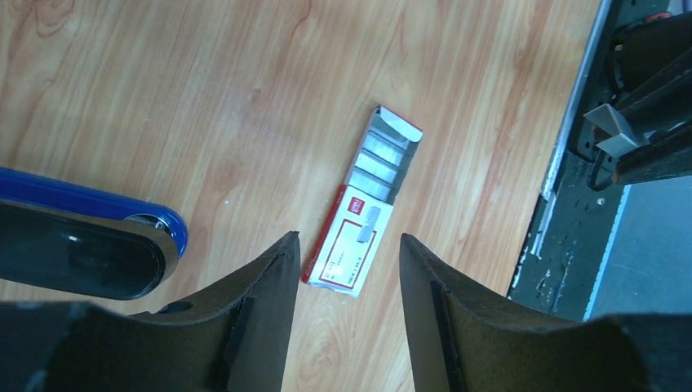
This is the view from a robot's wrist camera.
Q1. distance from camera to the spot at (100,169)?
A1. 18 centimetres

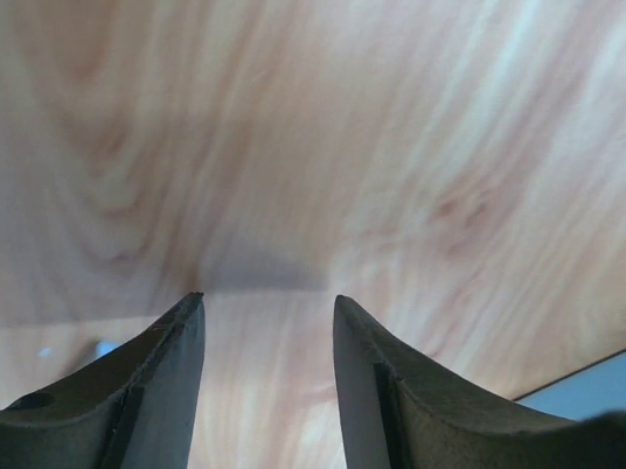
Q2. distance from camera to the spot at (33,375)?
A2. 15 centimetres

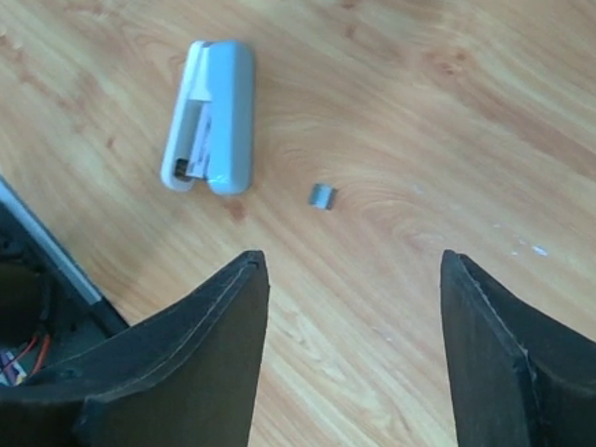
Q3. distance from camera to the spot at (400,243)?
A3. 35 centimetres

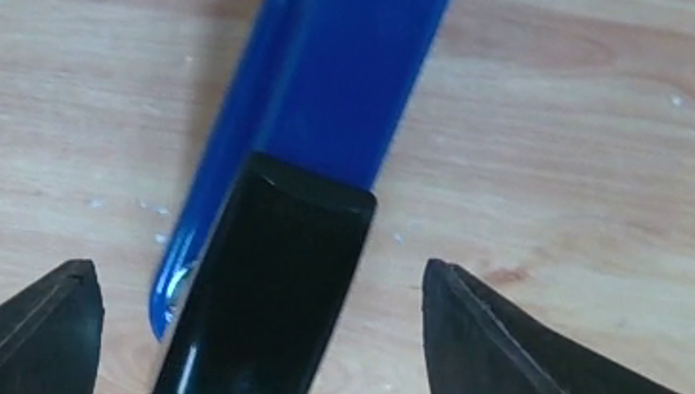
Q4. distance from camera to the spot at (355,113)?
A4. 14 centimetres

